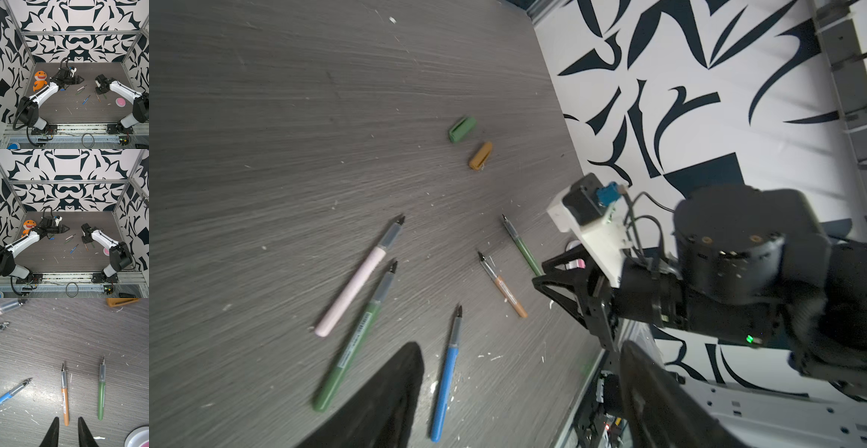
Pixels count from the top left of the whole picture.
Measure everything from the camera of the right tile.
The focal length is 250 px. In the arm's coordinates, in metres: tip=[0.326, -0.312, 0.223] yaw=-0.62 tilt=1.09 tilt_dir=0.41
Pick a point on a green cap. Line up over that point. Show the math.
Green cap: at (461, 129)
Spot straight below the gripper: (356, 341)
Error right in the picture ≈ 0.079 m
Error up in the picture ≈ 0.260 m
Picture right, in the arm's axes = (cos(yaw), sin(yaw)) = (cos(-0.62), sin(-0.62)) = (0.814, -0.581)
Picture up, in the arm's axes = (-sin(yaw), cos(yaw)) = (0.581, 0.814)
Move = error right × picture right + error up × picture up = 0.079 × (0.814, -0.581) + 0.260 × (0.581, 0.814) = (0.215, 0.166) m
Target = tip + move = (0.326, -0.312) + (0.215, 0.166) = (0.541, -0.146) m
Length of the move = √(0.215² + 0.166²) = 0.272 m
Lined up already (within 0.02 m)? 0.272 ≥ 0.02, so no
